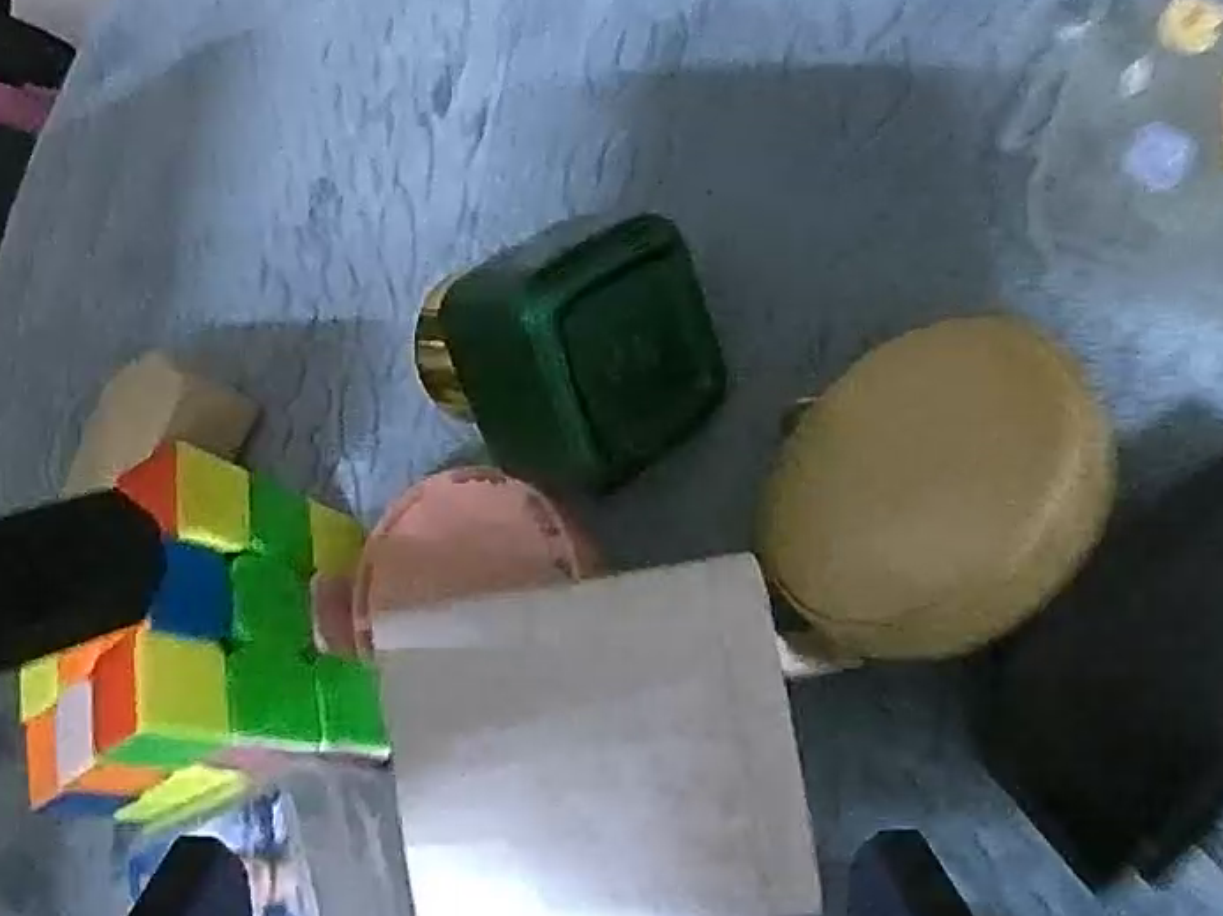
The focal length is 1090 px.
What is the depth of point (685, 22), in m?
0.203
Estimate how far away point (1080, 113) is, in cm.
13.1
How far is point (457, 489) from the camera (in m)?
0.194
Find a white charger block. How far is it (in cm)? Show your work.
Pixel: (590, 750)
Endpoints: (399, 803), (793, 737)
Size in the image = sqrt((793 - 399)^2 + (803 - 737)^2) = 399 px
True size ≈ 5.4 cm
Distance from the camera = focal length * true size / size in the image = 1090 * 5.4 / 399 = 14.8 cm
